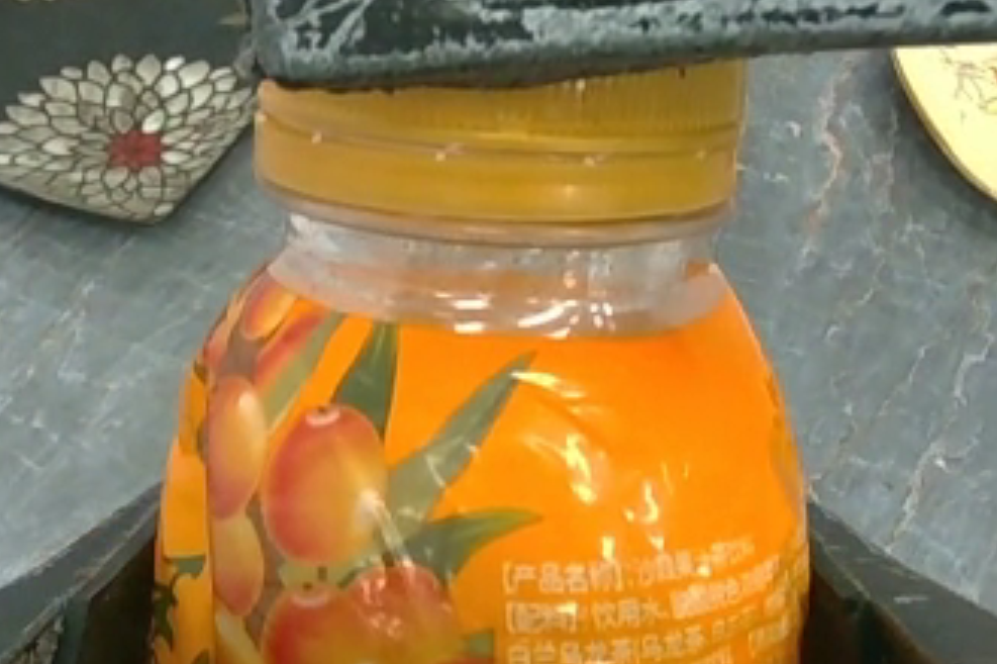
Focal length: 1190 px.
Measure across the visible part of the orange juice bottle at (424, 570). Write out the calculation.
Physical span ≈ 5.3 cm
Endpoints: (162, 570), (807, 570)
Apparent span = 807 - 162 = 645 px
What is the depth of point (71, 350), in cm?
52.4
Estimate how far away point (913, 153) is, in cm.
63.3
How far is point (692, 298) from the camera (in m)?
0.097
